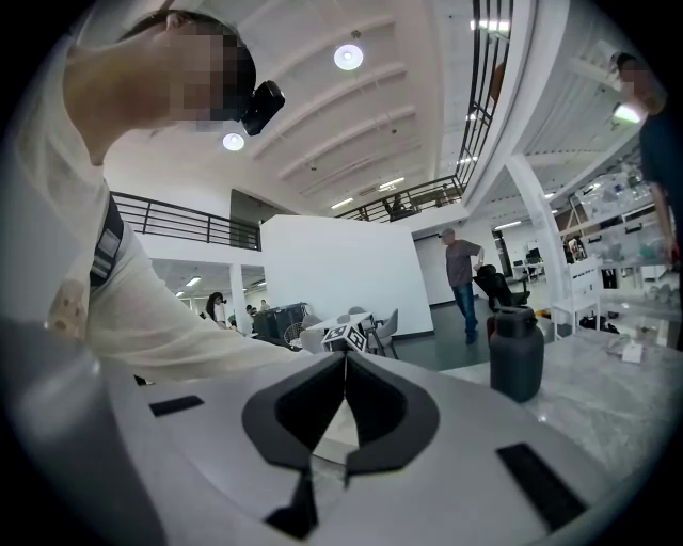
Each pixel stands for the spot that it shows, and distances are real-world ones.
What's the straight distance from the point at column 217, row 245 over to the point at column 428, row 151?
It comes to 7.66 m.

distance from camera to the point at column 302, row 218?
Maybe 3.79 m.

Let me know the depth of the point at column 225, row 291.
Approximately 5.60 m.

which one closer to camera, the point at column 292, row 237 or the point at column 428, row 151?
Should be the point at column 292, row 237.

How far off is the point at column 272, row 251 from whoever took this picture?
4.15 m, roughly.

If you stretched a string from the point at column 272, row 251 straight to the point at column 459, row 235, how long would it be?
Around 5.65 m.

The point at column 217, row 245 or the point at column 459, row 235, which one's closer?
It looks like the point at column 217, row 245 is nearer.

